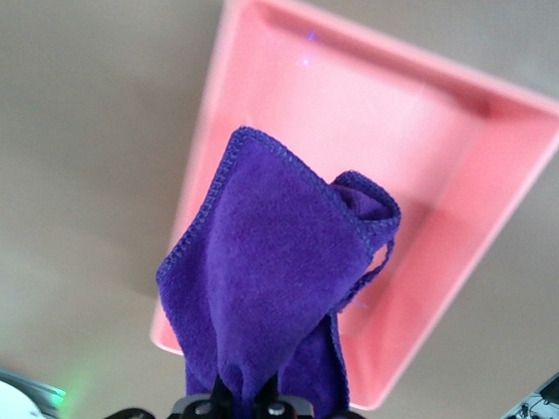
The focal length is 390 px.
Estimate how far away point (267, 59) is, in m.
0.346
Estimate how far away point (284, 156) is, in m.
0.150
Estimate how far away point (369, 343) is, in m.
0.462
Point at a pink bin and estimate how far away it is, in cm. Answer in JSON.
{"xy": [457, 141], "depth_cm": 37.2}
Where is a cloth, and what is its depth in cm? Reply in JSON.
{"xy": [278, 248], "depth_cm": 14.4}
